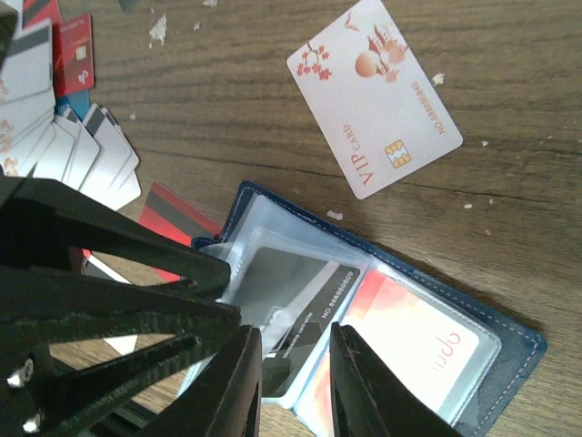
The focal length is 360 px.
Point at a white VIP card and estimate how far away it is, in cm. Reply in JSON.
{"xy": [385, 122], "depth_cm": 16.9}
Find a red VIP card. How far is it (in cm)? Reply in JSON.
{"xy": [74, 77], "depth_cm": 26.5}
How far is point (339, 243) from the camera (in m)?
0.167
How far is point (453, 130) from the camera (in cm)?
15.6
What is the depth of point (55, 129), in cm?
27.6
